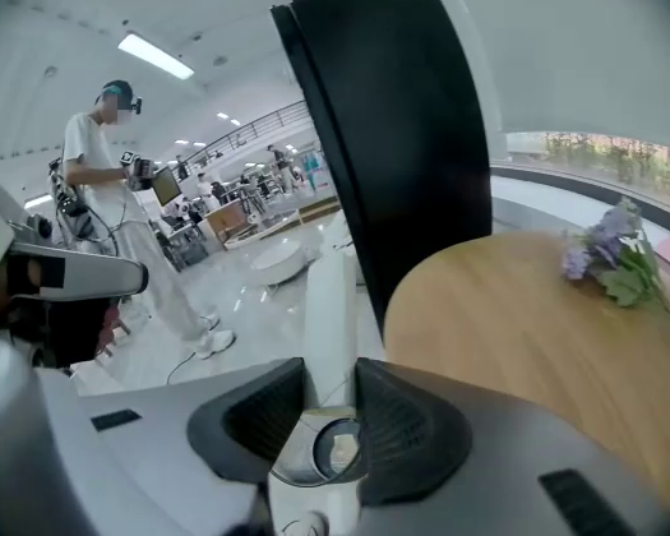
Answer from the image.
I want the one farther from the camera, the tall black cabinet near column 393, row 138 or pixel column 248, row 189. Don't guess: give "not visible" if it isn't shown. pixel column 248, row 189
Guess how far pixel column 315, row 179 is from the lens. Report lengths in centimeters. 312.8
